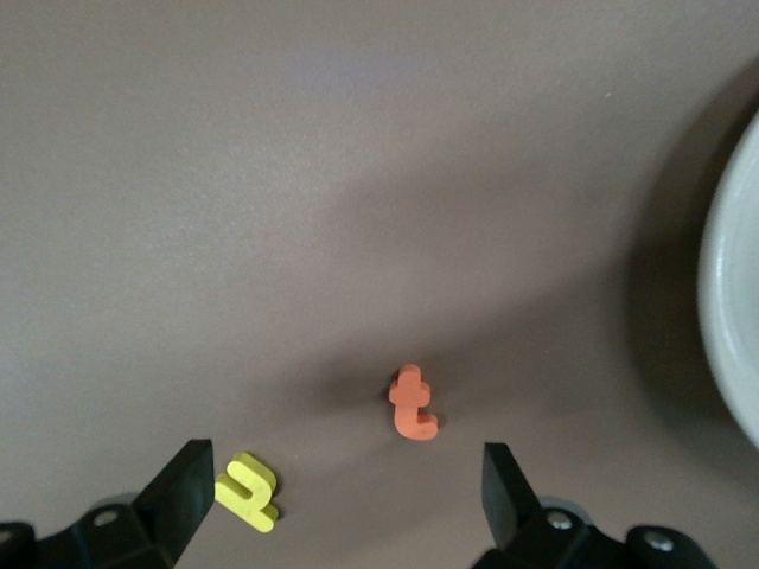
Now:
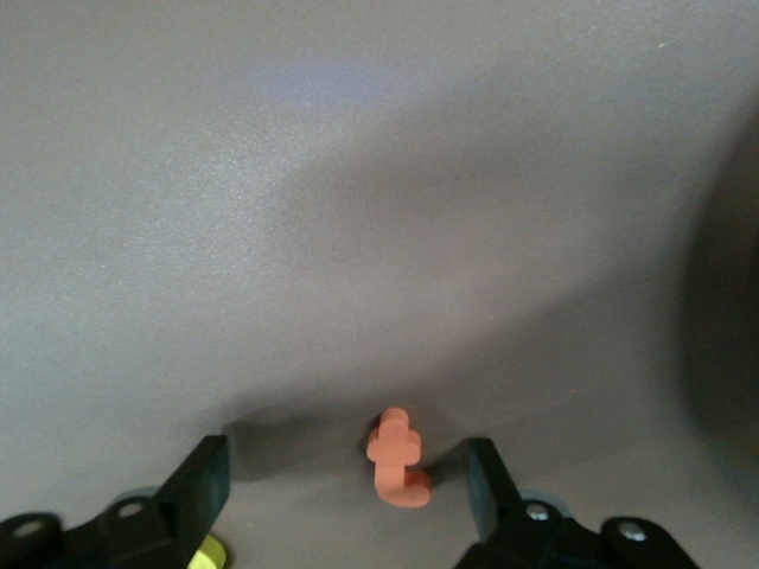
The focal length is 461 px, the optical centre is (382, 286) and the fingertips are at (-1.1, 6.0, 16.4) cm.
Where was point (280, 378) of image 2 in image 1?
[322, 340]
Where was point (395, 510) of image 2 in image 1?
[410, 441]
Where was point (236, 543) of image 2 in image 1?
[284, 472]
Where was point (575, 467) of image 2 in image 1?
[553, 415]
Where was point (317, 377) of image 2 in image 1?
[350, 340]
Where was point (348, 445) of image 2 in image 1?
[373, 390]
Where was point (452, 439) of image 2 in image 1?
[455, 388]
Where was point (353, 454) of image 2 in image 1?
[377, 397]
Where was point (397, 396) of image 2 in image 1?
[413, 355]
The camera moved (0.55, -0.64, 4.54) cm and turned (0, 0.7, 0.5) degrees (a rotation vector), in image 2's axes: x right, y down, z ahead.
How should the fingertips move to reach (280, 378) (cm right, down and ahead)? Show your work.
Same point in image 1: (322, 340)
Lens distortion: small
Without the rotation = (322, 340) rotated by (0, -0.7, -0.5) degrees = (317, 341)
Parallax in x = 317 - 280 = 37 px
Pixels from centre = 317 - 382 = -65 px
Depth = (focal length · move right - pixels from centre · move ahead) / parallax = (461 · 0.55 - (-65) · 4.54) / 37 = (253.55 - (-295.1)) / 37 = 548.65 / 37 = 14.8 cm
Right of the camera = (x - centre x) · depth / focal length = (280 - 382) · 14.8 / 461 = -3.3 cm
Down from the camera = (y - centre y) · depth / focal length = (378 - 286) · 14.8 / 461 = 3.0 cm
Offset = (right, down, depth) - fingertips = (-3.3, 3.0, 14.8) - (-1.1, 6.0, 16.4) = (-2.2, -3.0, -1.6) cm
Between the fingers? no
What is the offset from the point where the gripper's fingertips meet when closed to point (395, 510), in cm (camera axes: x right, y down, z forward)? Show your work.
Same point in image 1: (410, 441)
Lens distortion: small
Without the rotation = (410, 441) rotated by (0, -0.7, -0.5) degrees = (406, 441)
Parallax in y = 441 - 510 = -69 px
Pixels from centre = 441 - 286 = 155 px
Depth = (focal length · move down - pixels from centre · move ahead) / parallax = (461 · (-0.64) - 155 · 4.54) / (-69) = (-295.04 - 703.7) / (-69) = -998.74 / (-69) = 14.5 cm
Right of the camera = (x - centre x) · depth / focal length = (395 - 382) · 14.5 / 461 = 0.4 cm
Down from the camera = (y - centre y) · depth / focal length = (510 - 286) · 14.5 / 461 = 7.0 cm
Offset = (right, down, depth) - fingertips = (0.4, 7.0, 14.5) - (-1.1, 6.0, 16.4) = (1.5, 1.0, -1.9) cm
Between the fingers? yes
